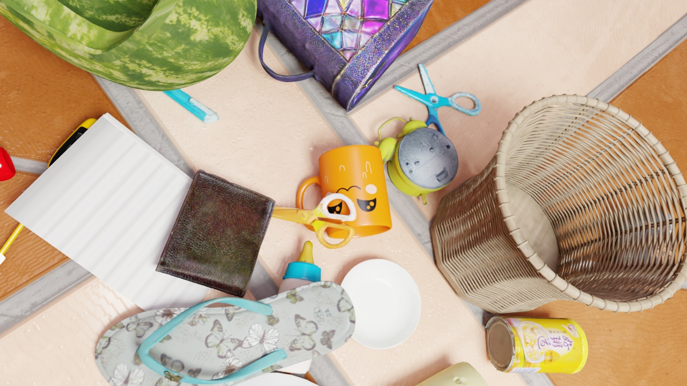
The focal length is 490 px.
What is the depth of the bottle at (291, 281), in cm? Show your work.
Opposite edges: (305, 241), (289, 373)
True size ≈ 15.0 cm
Size in the image = √((305 - 289)² + (373 - 241)²) = 133 px
Distance from the camera = focal length × true size / size in the image = 490 × 15.0 / 133 = 55.3 cm
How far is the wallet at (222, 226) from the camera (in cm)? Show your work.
Opposite edges: (235, 183), (199, 284)
True size ≈ 11.9 cm
Size in the image = √((235 - 199)² + (284 - 183)²) = 107 px
Distance from the camera = focal length × true size / size in the image = 490 × 11.9 / 107 = 54.5 cm
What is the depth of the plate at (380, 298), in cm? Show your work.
Opposite edges: (380, 258), (380, 349)
True size ≈ 10.8 cm
Size in the image = 349 - 258 = 91 px
Distance from the camera = focal length × true size / size in the image = 490 × 10.8 / 91 = 58.2 cm
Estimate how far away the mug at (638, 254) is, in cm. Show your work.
Opposite edges: (637, 208), (637, 299)
True size ≈ 12.8 cm
Size in the image = 299 - 208 = 91 px
Distance from the camera = focal length × true size / size in the image = 490 × 12.8 / 91 = 68.9 cm
